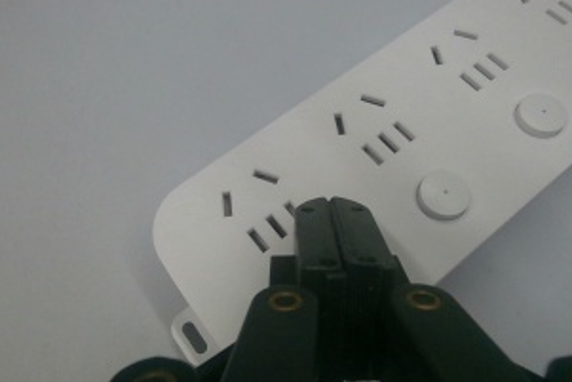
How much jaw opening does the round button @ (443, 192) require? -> I'd say 1.5 cm.
